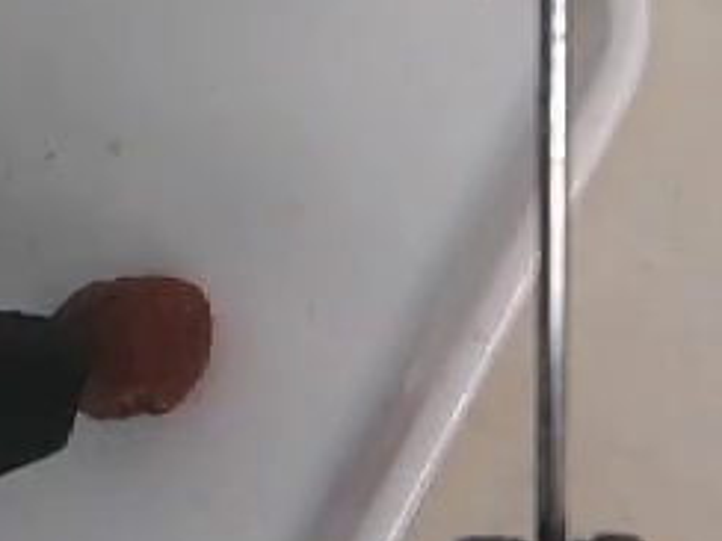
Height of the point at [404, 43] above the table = 0 cm
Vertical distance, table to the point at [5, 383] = 6 cm
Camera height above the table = 22 cm
